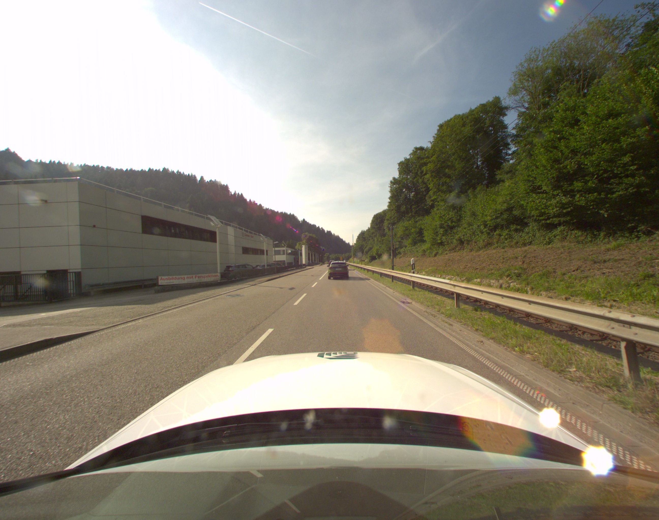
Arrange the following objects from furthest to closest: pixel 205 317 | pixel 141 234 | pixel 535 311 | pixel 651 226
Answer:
pixel 141 234 → pixel 651 226 → pixel 205 317 → pixel 535 311

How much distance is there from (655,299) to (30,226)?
30241 millimetres

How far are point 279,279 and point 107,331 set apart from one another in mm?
14758

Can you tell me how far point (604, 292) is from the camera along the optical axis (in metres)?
9.67

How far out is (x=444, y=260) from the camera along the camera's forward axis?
27944 millimetres

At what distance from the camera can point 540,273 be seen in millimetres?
13205

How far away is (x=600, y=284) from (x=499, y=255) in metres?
9.40

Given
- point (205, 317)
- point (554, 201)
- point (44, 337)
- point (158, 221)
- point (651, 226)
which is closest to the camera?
point (44, 337)

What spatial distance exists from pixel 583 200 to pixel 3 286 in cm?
3354

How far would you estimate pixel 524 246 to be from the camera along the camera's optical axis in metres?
18.8

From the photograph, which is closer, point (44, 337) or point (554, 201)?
point (44, 337)

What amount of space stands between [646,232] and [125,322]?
21.5 meters

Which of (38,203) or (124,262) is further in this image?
(124,262)

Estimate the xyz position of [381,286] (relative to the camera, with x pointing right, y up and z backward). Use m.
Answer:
(2.77, -1.59, -14.47)

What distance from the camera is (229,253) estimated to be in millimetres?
35548

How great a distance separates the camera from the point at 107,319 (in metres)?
6.65

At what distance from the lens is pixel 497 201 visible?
74.2 feet

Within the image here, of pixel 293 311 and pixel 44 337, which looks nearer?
pixel 44 337

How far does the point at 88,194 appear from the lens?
52.0 ft

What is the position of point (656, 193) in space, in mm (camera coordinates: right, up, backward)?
(14362, 2871, -10995)

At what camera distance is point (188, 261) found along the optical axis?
83.8 ft

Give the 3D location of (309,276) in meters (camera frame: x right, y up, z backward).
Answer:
(-2.48, -1.75, -24.42)

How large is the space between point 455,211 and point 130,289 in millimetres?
34708
